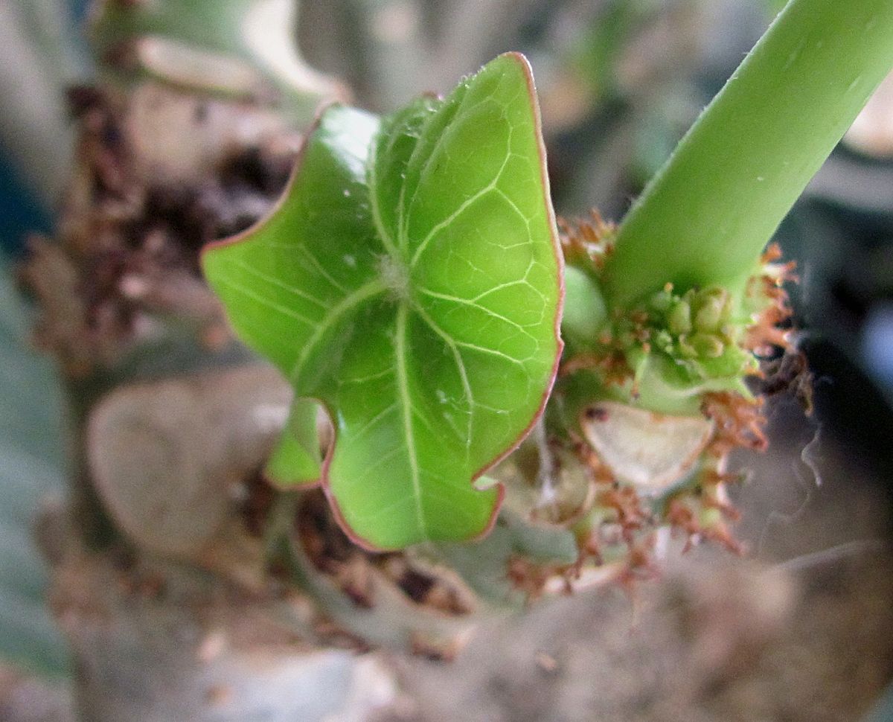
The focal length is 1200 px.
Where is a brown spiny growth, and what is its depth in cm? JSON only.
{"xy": [772, 304], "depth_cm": 9.1}
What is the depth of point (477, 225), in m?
0.08
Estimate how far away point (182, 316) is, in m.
0.14
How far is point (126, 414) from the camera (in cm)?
13.9
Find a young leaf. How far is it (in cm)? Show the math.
Pixel: (411, 301)
Opposite edges: (393, 548), (429, 101)
Size in the image = √((429 − 393)² + (548 − 101)²) = 448 px
Real size ≈ 3.2 cm
Depth = focal length × real size ÷ size in the image = 1200 × 3.2 ÷ 448 = 8.6 cm
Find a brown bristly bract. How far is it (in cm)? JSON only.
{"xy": [735, 422], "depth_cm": 9.4}
